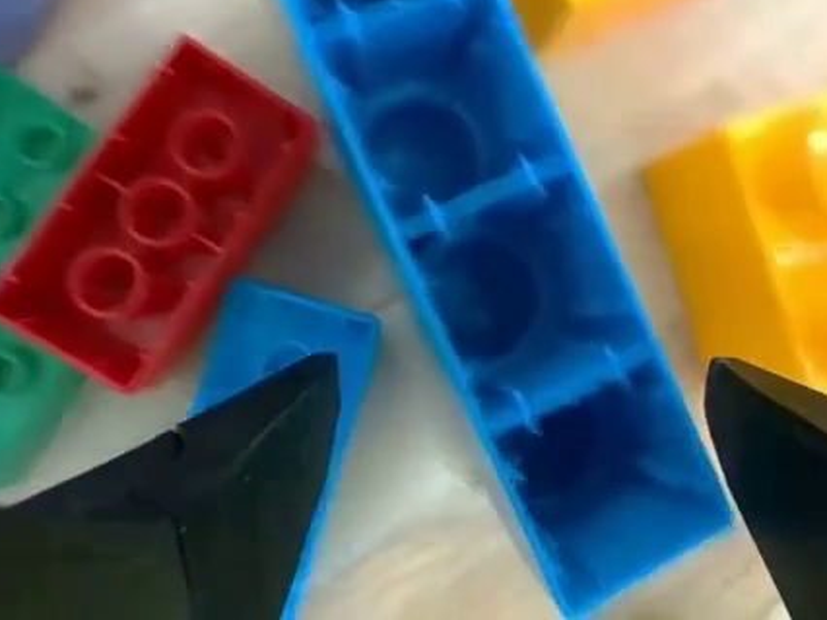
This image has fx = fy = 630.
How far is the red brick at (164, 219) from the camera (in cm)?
11.8
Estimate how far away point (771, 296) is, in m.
0.130
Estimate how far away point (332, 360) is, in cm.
10.3
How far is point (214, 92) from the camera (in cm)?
12.6
